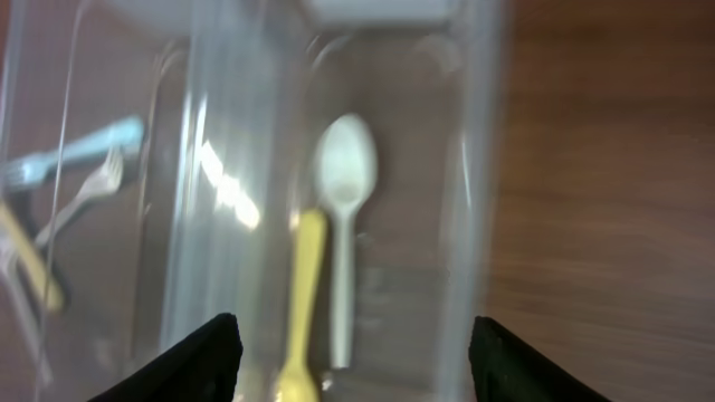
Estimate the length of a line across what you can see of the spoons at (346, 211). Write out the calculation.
Physical size: about 17.6 cm
Endpoints: (346, 114), (346, 366)
Size in pixels = 366 - 114 = 252 px
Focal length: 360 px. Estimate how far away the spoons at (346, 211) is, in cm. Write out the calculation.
Distance = focal length * physical size / size in pixels = 360 * 17.6 / 252 = 25.1 cm
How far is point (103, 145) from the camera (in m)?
0.31
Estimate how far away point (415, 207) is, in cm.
24.5
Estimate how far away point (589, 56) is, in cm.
22.4
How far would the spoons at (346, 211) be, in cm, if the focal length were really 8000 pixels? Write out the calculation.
Distance = focal length * physical size / size in pixels = 8000 * 17.6 / 252 = 558.7 cm
